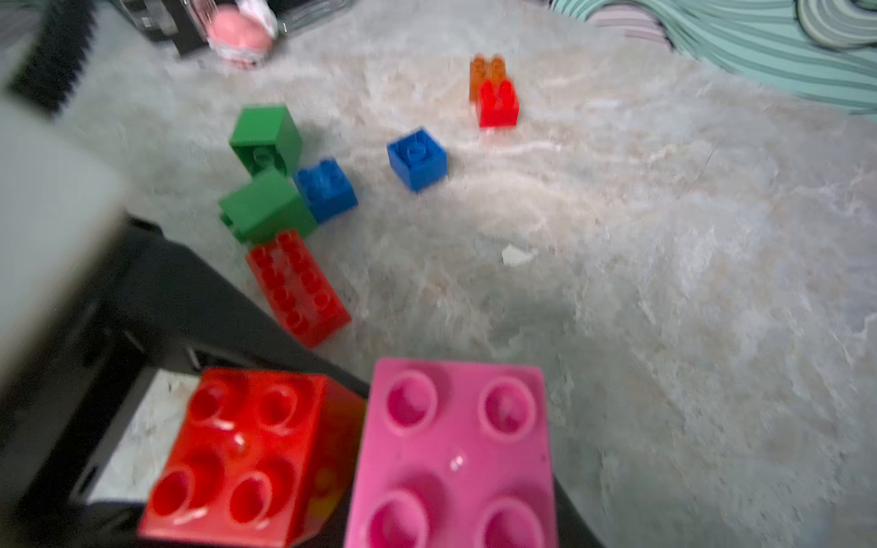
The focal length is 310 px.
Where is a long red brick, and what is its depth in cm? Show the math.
Pixel: (298, 289)
Edge pixels: (266, 244), (327, 338)
Size in pixels = √((327 − 266)² + (338 − 244)²) = 112 px
Real size ≈ 7.0 cm
Depth = focal length × real size ÷ size in pixels = 310 × 7.0 ÷ 112 = 19.4 cm
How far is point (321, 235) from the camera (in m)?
0.210
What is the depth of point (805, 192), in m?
0.248
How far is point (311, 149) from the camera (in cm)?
24.9
